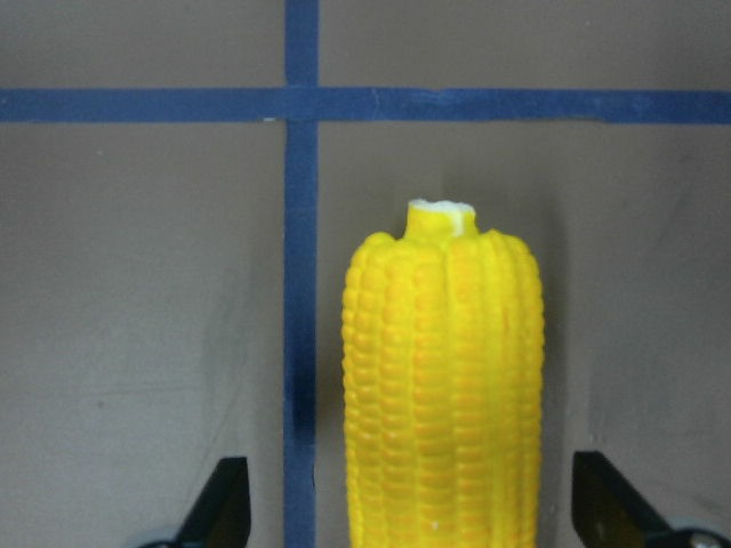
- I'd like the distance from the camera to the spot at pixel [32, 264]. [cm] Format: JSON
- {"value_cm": 16.2}
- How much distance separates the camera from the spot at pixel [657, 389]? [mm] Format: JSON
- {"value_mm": 165}
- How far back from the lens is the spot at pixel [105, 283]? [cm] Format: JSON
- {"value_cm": 16.2}
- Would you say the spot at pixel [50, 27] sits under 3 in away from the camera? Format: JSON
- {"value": false}
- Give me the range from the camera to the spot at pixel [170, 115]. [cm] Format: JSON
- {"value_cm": 15.8}
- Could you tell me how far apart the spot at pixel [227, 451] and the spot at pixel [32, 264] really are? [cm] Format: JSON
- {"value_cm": 8.3}
